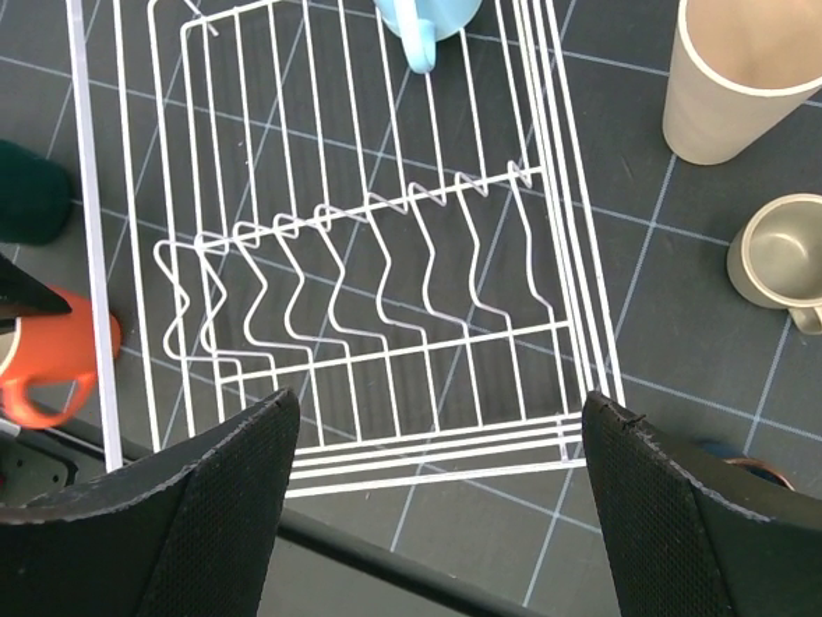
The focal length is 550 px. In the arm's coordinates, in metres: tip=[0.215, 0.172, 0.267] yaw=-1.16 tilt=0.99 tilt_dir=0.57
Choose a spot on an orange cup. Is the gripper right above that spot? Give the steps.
Orange cup: pixel (50, 349)
Going straight down, the gripper lands at: (522, 392)
Error right in the image: about -0.330 m
Error up in the image: about 0.026 m
Image right, in the arm's axes = (cos(yaw), sin(yaw)) = (cos(-1.16), sin(-1.16)) = (0.399, -0.917)
Image up, in the arm's axes = (-sin(yaw), cos(yaw)) = (0.917, 0.399)
Move = error right * image right + error up * image up = -0.330 * (0.399, -0.917) + 0.026 * (0.917, 0.399) = (-0.108, 0.313) m
Goal = tip + move = (0.215, 0.172) + (-0.108, 0.313) = (0.107, 0.485) m
Length of the move = sqrt((-0.108)^2 + 0.313^2) = 0.331 m
Lined up (within 0.02 m)? 0.331 >= 0.02, so no
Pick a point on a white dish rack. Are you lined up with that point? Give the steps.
White dish rack: pixel (364, 233)
Going straight down, the gripper lands at: (522, 392)
Error right in the image: about -0.122 m
Error up in the image: about 0.122 m
Image right, in the arm's axes = (cos(yaw), sin(yaw)) = (cos(-1.16), sin(-1.16)) = (0.399, -0.917)
Image up, in the arm's axes = (-sin(yaw), cos(yaw)) = (0.917, 0.399)
Move = error right * image right + error up * image up = -0.122 * (0.399, -0.917) + 0.122 * (0.917, 0.399) = (0.063, 0.161) m
Goal = tip + move = (0.215, 0.172) + (0.063, 0.161) = (0.278, 0.333) m
Length of the move = sqrt(0.063^2 + 0.161^2) = 0.173 m
Lined up (within 0.02 m)? 0.173 >= 0.02, so no
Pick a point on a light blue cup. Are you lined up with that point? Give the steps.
Light blue cup: pixel (420, 21)
Going straight down, the gripper lands at: (522, 392)
Error right in the image: about -0.061 m
Error up in the image: about 0.247 m
Image right, in the arm's axes = (cos(yaw), sin(yaw)) = (cos(-1.16), sin(-1.16)) = (0.399, -0.917)
Image up, in the arm's axes = (-sin(yaw), cos(yaw)) = (0.917, 0.399)
Move = error right * image right + error up * image up = -0.061 * (0.399, -0.917) + 0.247 * (0.917, 0.399) = (0.202, 0.154) m
Goal = tip + move = (0.215, 0.172) + (0.202, 0.154) = (0.417, 0.326) m
Length of the move = sqrt(0.202^2 + 0.154^2) = 0.254 m
Lined up (within 0.02 m)? 0.254 >= 0.02, so no
